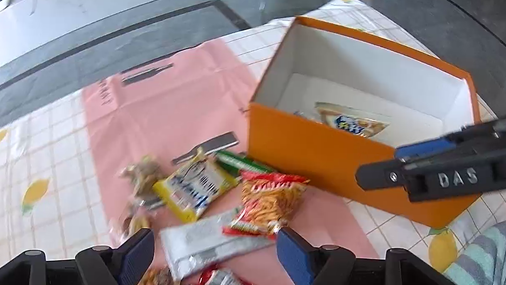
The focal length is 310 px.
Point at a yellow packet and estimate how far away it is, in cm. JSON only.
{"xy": [198, 181], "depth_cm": 38.0}
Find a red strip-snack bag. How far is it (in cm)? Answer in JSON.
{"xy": [270, 197], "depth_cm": 32.6}
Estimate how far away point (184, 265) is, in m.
0.330
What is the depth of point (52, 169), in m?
0.443
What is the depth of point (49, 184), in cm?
42.7
